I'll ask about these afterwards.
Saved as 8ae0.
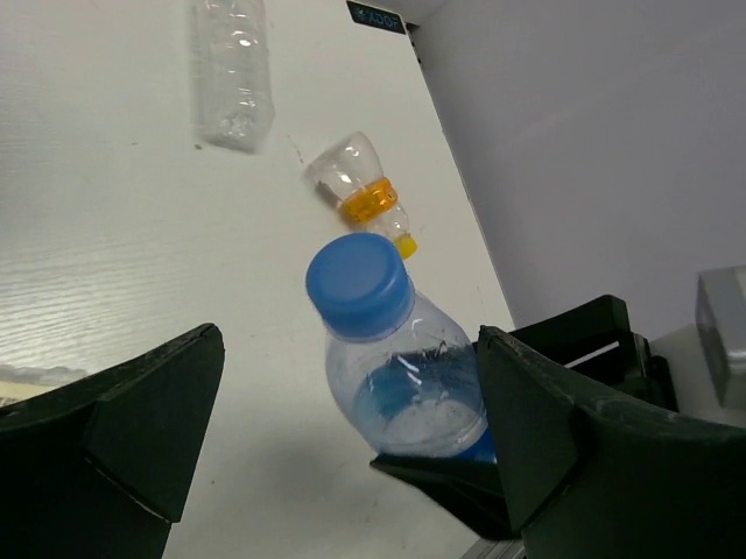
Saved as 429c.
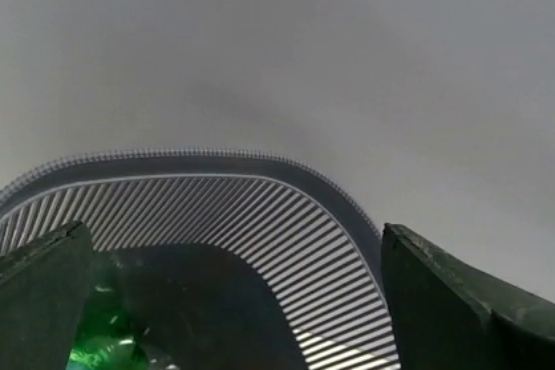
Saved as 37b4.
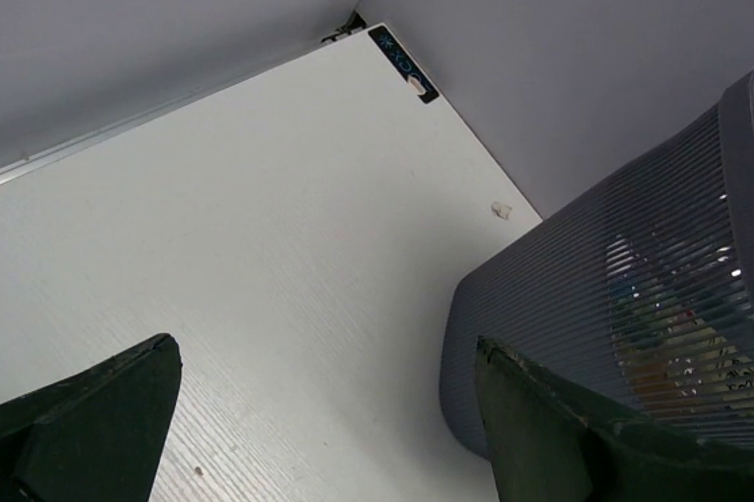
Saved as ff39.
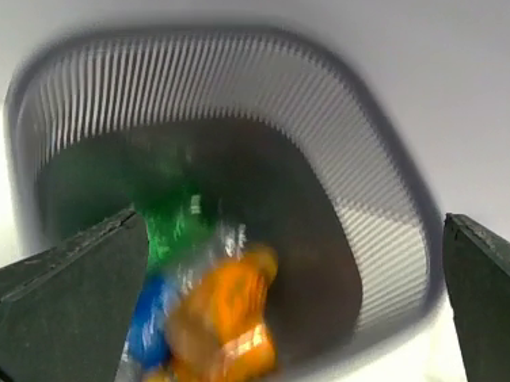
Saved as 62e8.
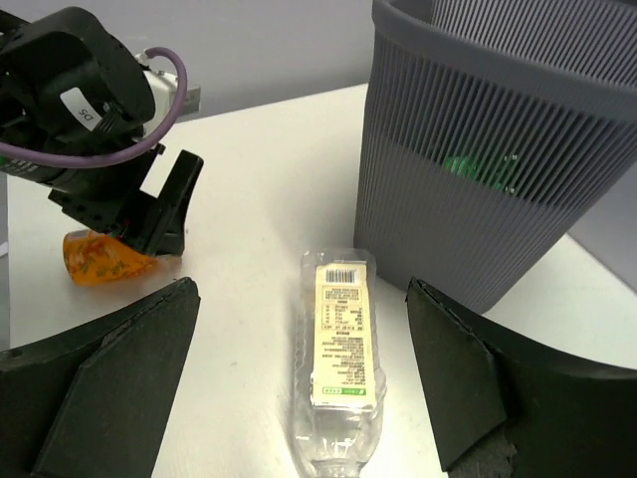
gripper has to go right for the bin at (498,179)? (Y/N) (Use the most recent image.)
Y

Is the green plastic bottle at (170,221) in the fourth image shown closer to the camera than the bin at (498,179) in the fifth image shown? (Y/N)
N

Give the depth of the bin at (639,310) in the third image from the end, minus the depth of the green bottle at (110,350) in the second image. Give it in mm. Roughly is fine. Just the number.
-116

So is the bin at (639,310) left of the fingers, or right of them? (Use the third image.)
right

